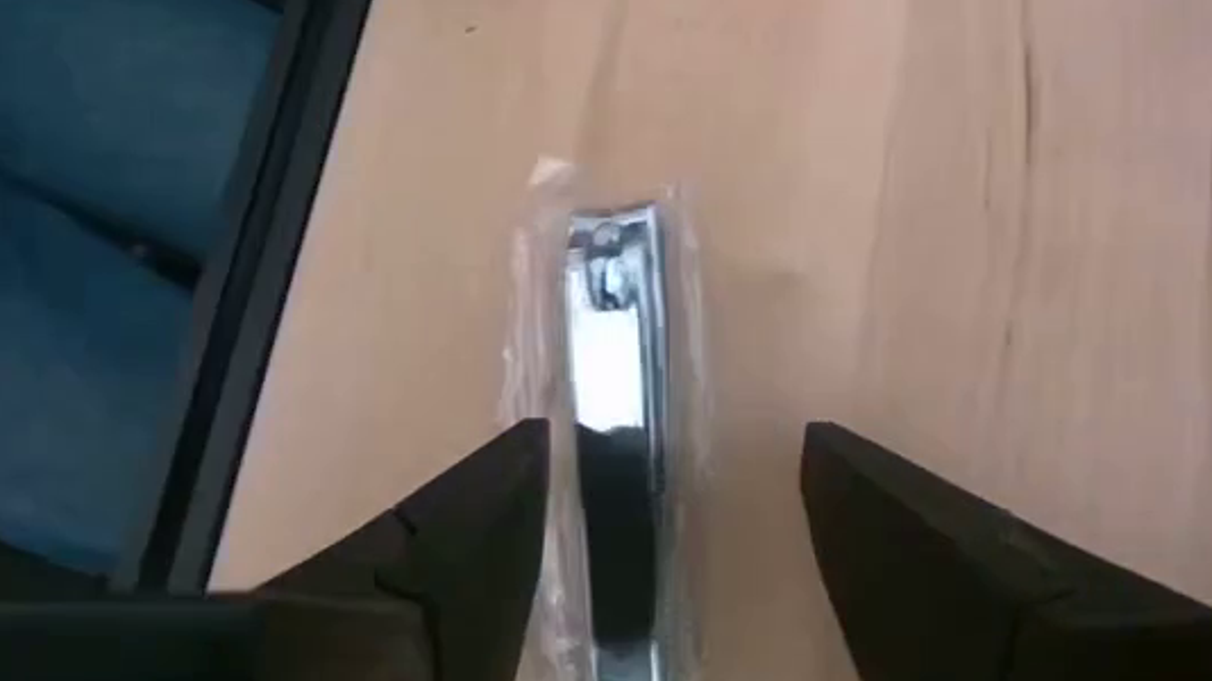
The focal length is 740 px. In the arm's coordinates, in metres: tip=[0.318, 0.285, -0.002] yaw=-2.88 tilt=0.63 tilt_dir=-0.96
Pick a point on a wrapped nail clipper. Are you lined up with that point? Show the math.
Wrapped nail clipper: at (611, 400)
Spot straight below the gripper: (698, 449)
Offset right in the image: about -0.012 m
Offset up in the image: about 0.007 m
Image right, in the arm's axes = (cos(yaw), sin(yaw)) = (cos(-2.88), sin(-2.88)) = (-0.966, -0.259)
Image up, in the arm's axes = (-sin(yaw), cos(yaw)) = (0.259, -0.966)
Move = offset right * image right + offset up * image up = -0.012 * (-0.966, -0.259) + 0.007 * (0.259, -0.966) = (0.013, -0.004) m
Target = tip + move = (0.318, 0.285) + (0.013, -0.004) = (0.331, 0.281) m
Length of the move = sqrt(0.013^2 + (-0.004)^2) = 0.014 m
Lined up (within 0.02 m)? 0.014 < 0.02, so yes
